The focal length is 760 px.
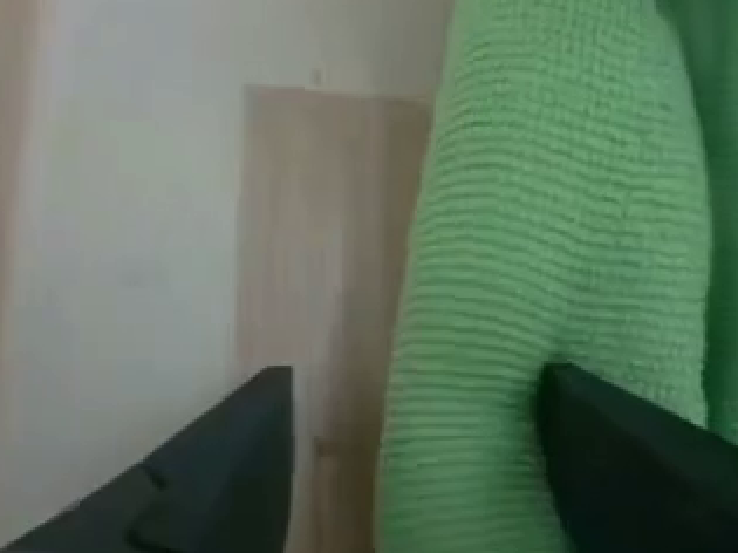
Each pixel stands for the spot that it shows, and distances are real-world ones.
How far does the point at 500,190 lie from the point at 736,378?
0.045 metres

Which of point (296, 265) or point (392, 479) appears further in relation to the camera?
point (296, 265)

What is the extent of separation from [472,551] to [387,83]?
7.8 centimetres

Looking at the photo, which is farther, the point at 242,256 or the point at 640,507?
the point at 242,256

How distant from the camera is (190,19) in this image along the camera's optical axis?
0.126m

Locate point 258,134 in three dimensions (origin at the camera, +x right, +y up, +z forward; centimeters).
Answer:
(-1.8, 2.3, 12.5)

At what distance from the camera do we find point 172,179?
119mm

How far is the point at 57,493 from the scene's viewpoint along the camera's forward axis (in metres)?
0.106

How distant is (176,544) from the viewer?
0.058 metres

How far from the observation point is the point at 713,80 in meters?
0.124

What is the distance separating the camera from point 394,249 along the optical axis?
0.127m

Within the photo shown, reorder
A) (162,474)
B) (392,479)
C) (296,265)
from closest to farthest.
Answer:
(162,474)
(392,479)
(296,265)

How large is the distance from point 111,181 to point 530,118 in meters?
0.064

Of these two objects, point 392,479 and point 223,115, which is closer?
point 392,479

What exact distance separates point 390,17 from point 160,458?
9.2 cm

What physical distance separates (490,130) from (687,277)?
0.033m

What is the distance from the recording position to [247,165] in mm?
123

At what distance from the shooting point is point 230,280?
11.8 cm

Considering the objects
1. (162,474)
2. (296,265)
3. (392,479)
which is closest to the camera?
(162,474)

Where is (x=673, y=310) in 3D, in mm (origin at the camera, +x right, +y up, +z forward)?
(41, -4, 103)

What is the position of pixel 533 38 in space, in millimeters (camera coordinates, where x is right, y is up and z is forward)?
(22, 33, 105)

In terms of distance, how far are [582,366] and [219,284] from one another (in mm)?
55

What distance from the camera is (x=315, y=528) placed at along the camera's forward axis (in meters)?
0.114
